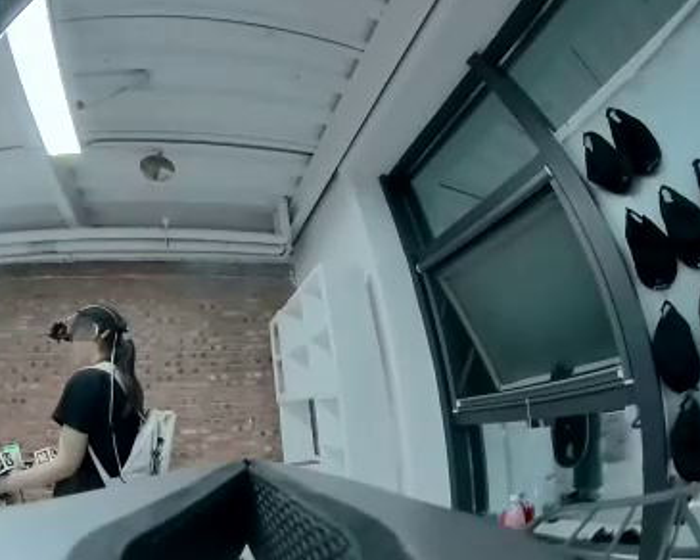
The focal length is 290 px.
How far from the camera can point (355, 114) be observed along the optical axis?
1.724 meters

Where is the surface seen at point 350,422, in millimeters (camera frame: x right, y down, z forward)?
(26, 625, 1216)

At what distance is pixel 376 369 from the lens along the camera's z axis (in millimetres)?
1405

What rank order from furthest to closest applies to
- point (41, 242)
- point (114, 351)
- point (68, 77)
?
point (41, 242), point (68, 77), point (114, 351)

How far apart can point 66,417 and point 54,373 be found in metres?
1.579

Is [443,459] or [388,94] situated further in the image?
[388,94]

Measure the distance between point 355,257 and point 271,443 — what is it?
1530 mm

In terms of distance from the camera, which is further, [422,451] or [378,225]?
[378,225]

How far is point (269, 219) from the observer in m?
2.658

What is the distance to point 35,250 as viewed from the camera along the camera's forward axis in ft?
4.569

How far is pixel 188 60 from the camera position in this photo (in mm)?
1226

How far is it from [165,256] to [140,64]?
4.819 feet

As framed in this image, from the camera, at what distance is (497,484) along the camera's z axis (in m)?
1.364

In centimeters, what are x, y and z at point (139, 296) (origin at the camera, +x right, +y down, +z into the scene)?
(-168.8, 9.4, 193.1)

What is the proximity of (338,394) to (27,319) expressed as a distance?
2.467m

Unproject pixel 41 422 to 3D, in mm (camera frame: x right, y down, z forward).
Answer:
(-2140, 1008, 1126)

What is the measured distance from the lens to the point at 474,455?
143.6 centimetres

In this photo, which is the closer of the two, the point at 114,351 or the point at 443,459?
the point at 114,351

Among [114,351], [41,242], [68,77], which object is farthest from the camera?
[41,242]

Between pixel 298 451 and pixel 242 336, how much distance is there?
40.40 inches

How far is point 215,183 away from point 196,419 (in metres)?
1.854

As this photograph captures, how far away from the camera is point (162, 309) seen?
1986 millimetres

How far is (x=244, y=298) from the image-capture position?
2.394 m
